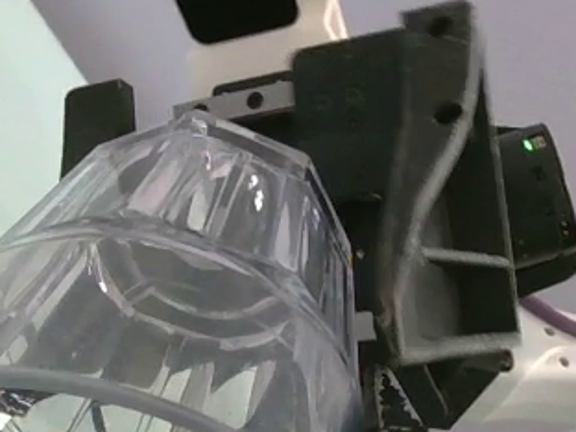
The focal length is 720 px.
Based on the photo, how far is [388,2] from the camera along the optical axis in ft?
2.330

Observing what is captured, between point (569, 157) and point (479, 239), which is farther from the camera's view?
point (569, 157)

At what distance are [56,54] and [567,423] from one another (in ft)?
1.915

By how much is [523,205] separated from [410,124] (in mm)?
105

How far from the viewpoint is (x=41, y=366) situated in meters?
0.088

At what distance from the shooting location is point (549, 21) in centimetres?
67.8

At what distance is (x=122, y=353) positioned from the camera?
95 millimetres

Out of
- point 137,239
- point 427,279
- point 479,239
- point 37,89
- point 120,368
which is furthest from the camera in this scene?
point 37,89

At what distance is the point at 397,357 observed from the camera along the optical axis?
0.453 feet

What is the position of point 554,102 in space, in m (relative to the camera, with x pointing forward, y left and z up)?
(0.702, -0.261, 0.111)

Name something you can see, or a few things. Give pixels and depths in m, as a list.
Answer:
- tumbler (120,348): 0.096 m

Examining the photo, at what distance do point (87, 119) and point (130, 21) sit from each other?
0.571 meters

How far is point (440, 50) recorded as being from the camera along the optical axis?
208 mm

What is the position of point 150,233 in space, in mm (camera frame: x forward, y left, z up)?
(115, 21, -3)

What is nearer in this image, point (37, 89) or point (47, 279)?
point (47, 279)

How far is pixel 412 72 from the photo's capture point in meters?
0.205

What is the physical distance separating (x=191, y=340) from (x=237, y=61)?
17.3 centimetres

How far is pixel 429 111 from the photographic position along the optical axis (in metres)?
0.195
